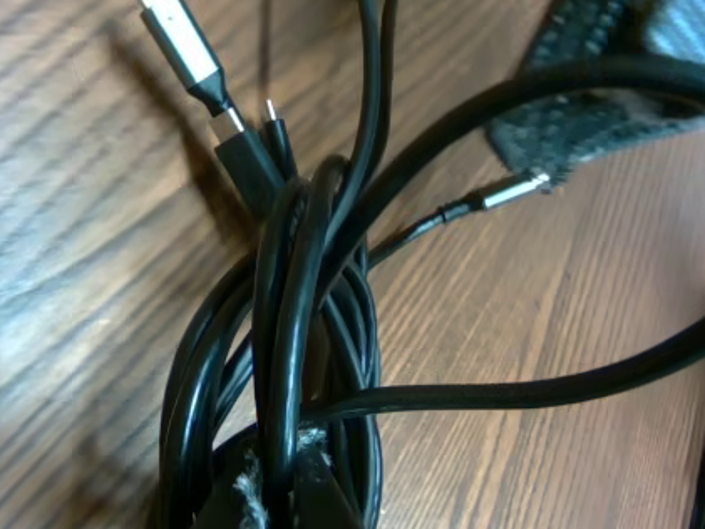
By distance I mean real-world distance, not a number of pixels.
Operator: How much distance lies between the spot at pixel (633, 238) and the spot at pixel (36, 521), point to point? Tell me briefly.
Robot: Around 35.4cm, point to point.
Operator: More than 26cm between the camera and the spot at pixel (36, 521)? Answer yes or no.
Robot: No.
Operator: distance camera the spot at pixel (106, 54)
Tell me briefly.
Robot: Roughly 14.0cm from the viewpoint.
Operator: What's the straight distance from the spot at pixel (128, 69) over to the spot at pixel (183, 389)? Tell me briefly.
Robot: ~9.4cm
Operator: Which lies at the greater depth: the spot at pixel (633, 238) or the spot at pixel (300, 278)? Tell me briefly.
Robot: The spot at pixel (633, 238) is further away.
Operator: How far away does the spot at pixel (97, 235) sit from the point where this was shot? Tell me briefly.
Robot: Around 13.3cm.
